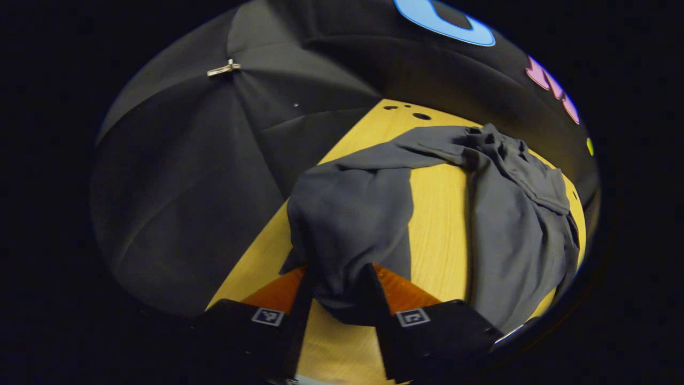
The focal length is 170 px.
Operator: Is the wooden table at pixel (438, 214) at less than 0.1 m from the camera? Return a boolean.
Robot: False
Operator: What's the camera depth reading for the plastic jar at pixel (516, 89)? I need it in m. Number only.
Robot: Can't see any plastic jar
